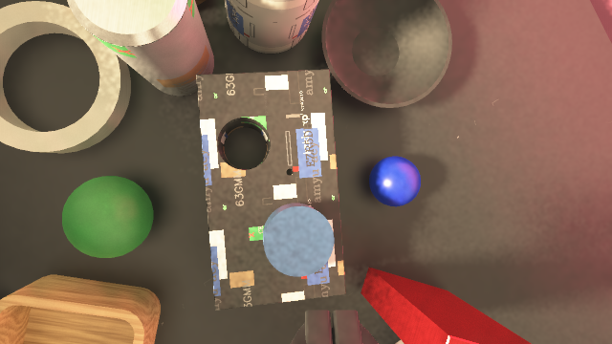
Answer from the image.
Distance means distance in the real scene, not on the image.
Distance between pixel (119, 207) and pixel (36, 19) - 14.4cm
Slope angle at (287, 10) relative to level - 90 deg
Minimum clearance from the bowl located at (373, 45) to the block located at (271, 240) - 0.9cm
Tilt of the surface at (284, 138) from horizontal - 0 deg
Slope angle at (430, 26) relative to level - 52 deg
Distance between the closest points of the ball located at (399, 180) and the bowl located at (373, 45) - 3.8cm
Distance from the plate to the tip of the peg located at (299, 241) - 2.1cm
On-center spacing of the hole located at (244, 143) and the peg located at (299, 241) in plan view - 6.8cm
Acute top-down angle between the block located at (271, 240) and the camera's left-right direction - 86 deg
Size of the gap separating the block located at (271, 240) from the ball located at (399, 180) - 3.5cm
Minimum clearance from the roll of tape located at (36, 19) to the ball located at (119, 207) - 2.7cm
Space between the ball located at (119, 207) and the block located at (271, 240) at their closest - 4.2cm
